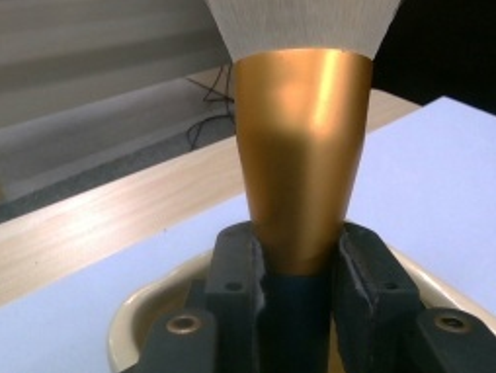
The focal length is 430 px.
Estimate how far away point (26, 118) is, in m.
1.223
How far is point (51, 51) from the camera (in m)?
1.185
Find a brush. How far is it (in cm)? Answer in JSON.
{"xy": [301, 40], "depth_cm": 7.8}
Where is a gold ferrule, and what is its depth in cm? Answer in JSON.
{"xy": [303, 86], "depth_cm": 7.8}
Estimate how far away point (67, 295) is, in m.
0.238
